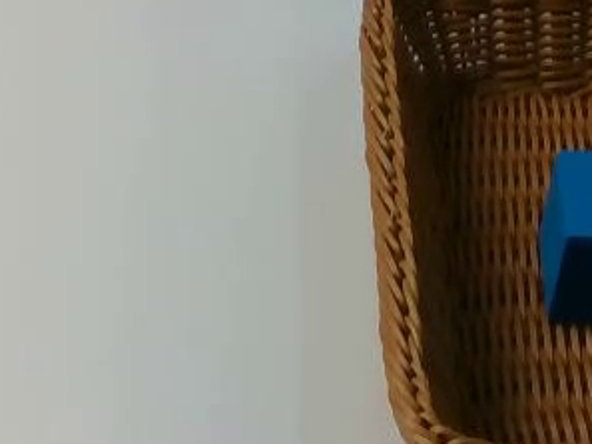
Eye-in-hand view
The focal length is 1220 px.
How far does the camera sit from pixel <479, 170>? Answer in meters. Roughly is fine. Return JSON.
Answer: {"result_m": 0.57}
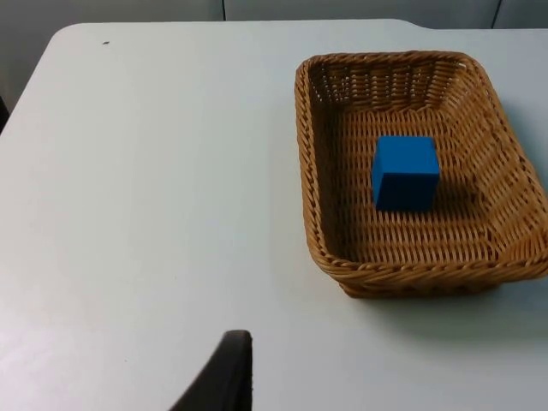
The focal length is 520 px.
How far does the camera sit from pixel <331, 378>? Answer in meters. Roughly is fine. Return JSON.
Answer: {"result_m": 0.41}
